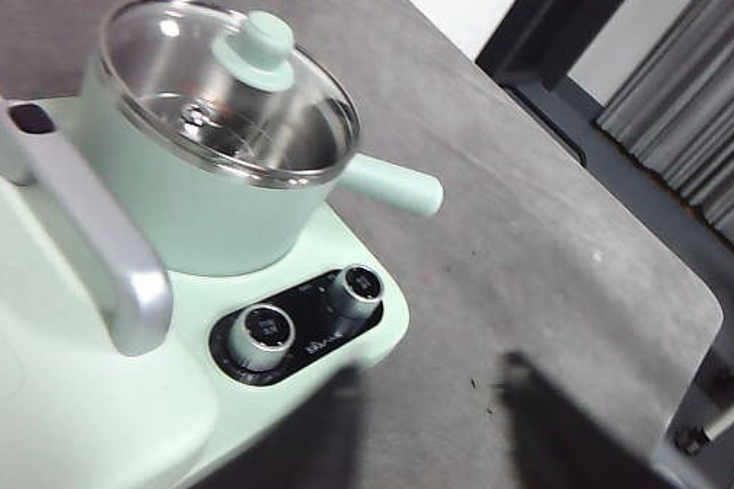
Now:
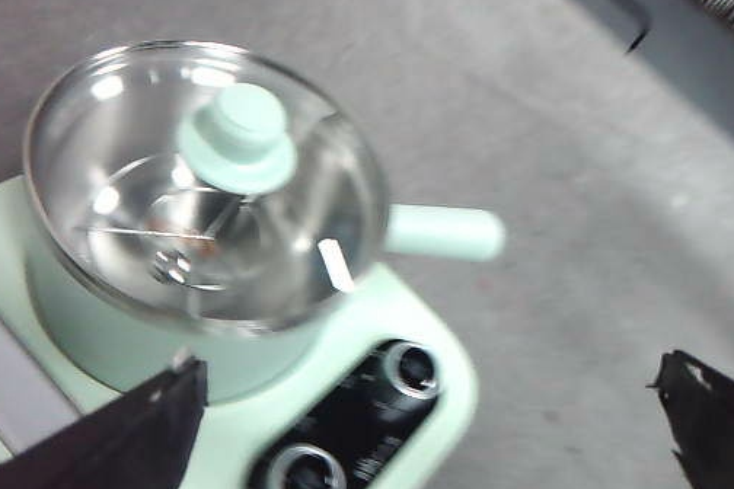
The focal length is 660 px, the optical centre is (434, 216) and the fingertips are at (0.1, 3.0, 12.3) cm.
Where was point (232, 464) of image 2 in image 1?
[205, 317]
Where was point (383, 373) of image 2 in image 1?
[337, 283]
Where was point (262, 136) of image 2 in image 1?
[278, 43]
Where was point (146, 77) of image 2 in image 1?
[191, 31]
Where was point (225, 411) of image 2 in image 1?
[206, 281]
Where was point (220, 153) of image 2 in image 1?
[244, 59]
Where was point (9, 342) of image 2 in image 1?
[69, 144]
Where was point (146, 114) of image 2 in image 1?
[186, 60]
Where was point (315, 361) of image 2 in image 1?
[282, 268]
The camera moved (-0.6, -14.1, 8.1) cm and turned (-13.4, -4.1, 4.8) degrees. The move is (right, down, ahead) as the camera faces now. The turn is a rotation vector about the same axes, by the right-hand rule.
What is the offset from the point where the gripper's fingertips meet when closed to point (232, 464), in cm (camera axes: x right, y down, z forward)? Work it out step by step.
In image 1: (205, 317)
Lens distortion: small
With the camera's turn undone = (205, 317) rotated by (13.4, 4.1, -4.8) degrees = (262, 178)
Parallax in y = 178 - 464 = -286 px
Pixels from centre = 178 - 216 = -38 px
Depth = (focal length * move down - pixels from centre * move ahead) / parallax = (660 * (-14.1) - (-38) * 8.1) / (-286) = (-9306 - (-307.8)) / (-286) = -8998.2 / (-286) = 31.5 cm
Right of the camera = (x - centre x) * depth / focal length = (232 - 434) * 31.5 / 660 = -9.6 cm
Down from the camera = (y - centre y) * depth / focal length = (464 - 216) * 31.5 / 660 = 11.8 cm
Offset = (right, down, depth) - fingertips = (-9.6, 11.8, 31.5) - (0.1, 3.0, 12.3) = (-9.7, 8.8, 19.2) cm
Is that point where the fingertips would close? no
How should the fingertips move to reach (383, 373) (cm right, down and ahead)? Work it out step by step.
In image 1: (337, 283)
Lens distortion: small
With the camera's turn undone = (337, 283) rotated by (13.4, 4.1, -4.8) degrees = (384, 134)
Parallax in y = 134 - 373 = -239 px
Pixels from centre = 134 - 216 = -82 px
Depth = (focal length * move down - pixels from centre * move ahead) / parallax = (660 * (-14.1) - (-82) * 8.1) / (-239) = (-9306 - (-664.2)) / (-239) = -8641.8 / (-239) = 36.2 cm
Right of the camera = (x - centre x) * depth / focal length = (383 - 434) * 36.2 / 660 = -2.8 cm
Down from the camera = (y - centre y) * depth / focal length = (373 - 216) * 36.2 / 660 = 8.6 cm
Offset = (right, down, depth) - fingertips = (-2.8, 8.6, 36.2) - (0.1, 3.0, 12.3) = (-2.9, 5.6, 23.9) cm
Is that point where the fingertips would close? no
